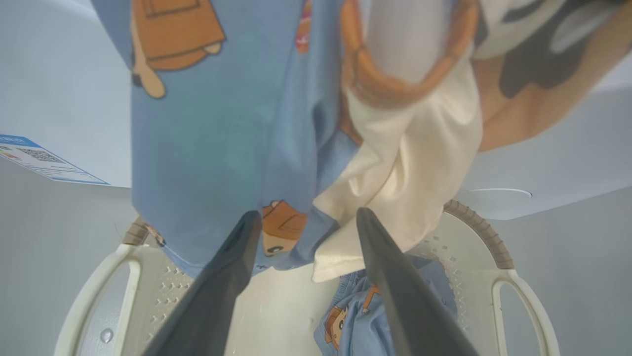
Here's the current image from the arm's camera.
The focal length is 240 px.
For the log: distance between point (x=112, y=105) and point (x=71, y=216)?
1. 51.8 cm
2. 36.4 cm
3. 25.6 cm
3
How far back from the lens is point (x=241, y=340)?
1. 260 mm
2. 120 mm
1
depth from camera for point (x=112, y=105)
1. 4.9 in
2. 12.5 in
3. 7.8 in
1
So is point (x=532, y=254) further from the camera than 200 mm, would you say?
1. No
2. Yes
2
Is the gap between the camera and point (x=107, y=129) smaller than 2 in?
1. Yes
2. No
2
